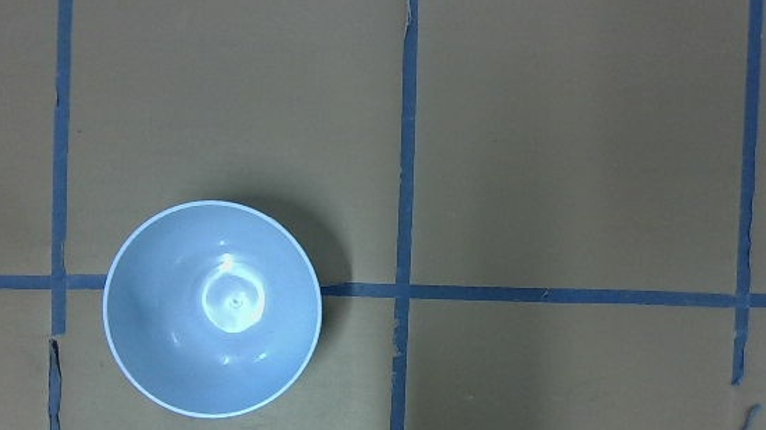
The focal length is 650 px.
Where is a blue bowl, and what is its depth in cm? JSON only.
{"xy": [212, 305], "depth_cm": 45.1}
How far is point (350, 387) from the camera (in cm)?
46.0
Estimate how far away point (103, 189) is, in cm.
45.6
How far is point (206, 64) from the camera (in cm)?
45.3
